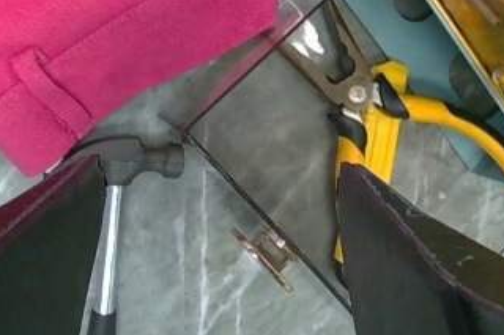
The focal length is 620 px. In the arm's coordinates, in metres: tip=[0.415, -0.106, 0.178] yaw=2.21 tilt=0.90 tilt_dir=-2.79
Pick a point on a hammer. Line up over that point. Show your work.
Hammer: pixel (123, 156)
Spot straight below the gripper: (123, 128)
Error right in the image ≈ -0.002 m
Error up in the image ≈ -0.012 m
Image right, in the arm's axes = (cos(yaw), sin(yaw)) = (cos(2.21), sin(2.21)) = (-0.597, 0.803)
Image up, in the arm's axes = (-sin(yaw), cos(yaw)) = (-0.803, -0.597)
Move = error right · image right + error up · image up = -0.002 · (-0.597, 0.803) + (-0.012) · (-0.803, -0.597) = (0.011, 0.006) m
Goal = tip + move = (0.415, -0.106) + (0.011, 0.006) = (0.426, -0.100) m
Length of the move = √(0.011² + 0.006²) = 0.013 m
Already lined up (within 0.02 m)? 0.013 < 0.02, so yes
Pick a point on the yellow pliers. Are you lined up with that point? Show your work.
Yellow pliers: pixel (370, 98)
Spot straight below the gripper: (123, 128)
Error right in the image ≈ 0.123 m
Error up in the image ≈ 0.016 m
Image right, in the arm's axes = (cos(yaw), sin(yaw)) = (cos(2.21), sin(2.21)) = (-0.597, 0.803)
Image up, in the arm's axes = (-sin(yaw), cos(yaw)) = (-0.803, -0.597)
Move = error right · image right + error up · image up = 0.123 · (-0.597, 0.803) + 0.016 · (-0.803, -0.597) = (-0.086, 0.089) m
Goal = tip + move = (0.415, -0.106) + (-0.086, 0.089) = (0.329, -0.017) m
Length of the move = √((-0.086)² + 0.089²) = 0.124 m
Lined up (within 0.02 m)? 0.124 ≥ 0.02, so no
